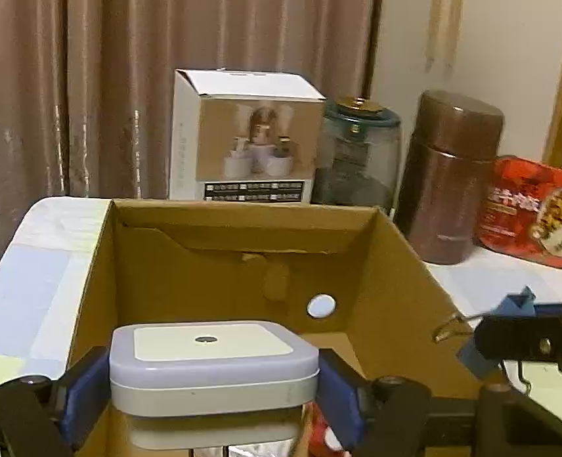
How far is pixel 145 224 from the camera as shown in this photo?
35.7 centimetres

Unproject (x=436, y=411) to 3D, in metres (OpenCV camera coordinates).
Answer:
(0.032, 0.036, 0.091)

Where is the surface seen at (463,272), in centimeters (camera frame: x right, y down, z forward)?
(22.9, 5.3, 58.0)

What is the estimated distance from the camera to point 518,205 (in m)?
0.62

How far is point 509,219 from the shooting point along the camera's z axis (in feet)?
2.04

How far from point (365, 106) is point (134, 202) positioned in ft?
1.01

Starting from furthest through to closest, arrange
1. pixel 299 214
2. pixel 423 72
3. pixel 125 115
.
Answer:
pixel 125 115 → pixel 423 72 → pixel 299 214

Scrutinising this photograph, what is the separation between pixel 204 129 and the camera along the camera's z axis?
18.00 inches

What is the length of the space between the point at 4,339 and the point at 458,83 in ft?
3.11

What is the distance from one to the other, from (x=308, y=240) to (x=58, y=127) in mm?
1185

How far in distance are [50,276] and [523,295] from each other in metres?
0.43

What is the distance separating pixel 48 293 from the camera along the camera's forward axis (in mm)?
432

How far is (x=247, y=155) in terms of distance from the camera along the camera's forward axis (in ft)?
1.60

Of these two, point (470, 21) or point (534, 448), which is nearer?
point (534, 448)

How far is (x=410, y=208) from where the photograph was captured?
59.1cm

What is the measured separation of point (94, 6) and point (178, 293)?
1068 millimetres

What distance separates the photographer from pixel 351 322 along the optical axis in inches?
17.28

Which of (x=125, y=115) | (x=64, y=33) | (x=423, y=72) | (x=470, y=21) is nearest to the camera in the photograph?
(x=470, y=21)

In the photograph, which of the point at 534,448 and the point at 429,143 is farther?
the point at 429,143

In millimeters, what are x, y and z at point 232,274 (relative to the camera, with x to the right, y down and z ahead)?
(-39, 36, 391)

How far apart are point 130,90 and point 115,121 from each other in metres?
0.10

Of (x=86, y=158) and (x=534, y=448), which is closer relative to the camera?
(x=534, y=448)

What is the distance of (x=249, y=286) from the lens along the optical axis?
0.40 m
